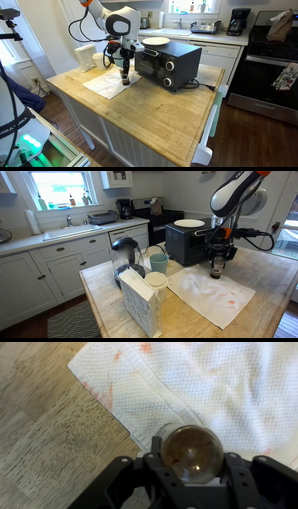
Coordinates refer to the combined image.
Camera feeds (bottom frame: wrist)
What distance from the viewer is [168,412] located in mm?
222

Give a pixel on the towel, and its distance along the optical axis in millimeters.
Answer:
(221,395), 221 millimeters

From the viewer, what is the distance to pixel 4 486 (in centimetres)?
23.4

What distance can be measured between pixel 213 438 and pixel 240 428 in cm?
11.3

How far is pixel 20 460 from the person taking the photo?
0.757 ft

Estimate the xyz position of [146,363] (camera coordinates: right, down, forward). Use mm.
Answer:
(-4, -80, 215)

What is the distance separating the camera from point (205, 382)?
219 millimetres

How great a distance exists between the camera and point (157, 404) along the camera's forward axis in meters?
0.22

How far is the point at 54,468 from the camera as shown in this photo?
232 millimetres

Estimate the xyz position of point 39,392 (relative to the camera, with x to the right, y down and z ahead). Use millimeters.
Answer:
(-143, -44, 221)

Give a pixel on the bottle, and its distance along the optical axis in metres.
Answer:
[191, 450], 0.136 metres

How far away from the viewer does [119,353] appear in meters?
0.21

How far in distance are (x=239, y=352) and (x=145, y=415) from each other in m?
0.14

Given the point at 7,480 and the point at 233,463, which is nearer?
the point at 233,463

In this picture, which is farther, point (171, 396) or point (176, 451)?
point (171, 396)

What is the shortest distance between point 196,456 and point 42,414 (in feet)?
0.67

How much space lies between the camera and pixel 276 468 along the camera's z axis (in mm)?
107

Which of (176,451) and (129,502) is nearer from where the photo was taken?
(176,451)

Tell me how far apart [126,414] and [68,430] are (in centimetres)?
8.0
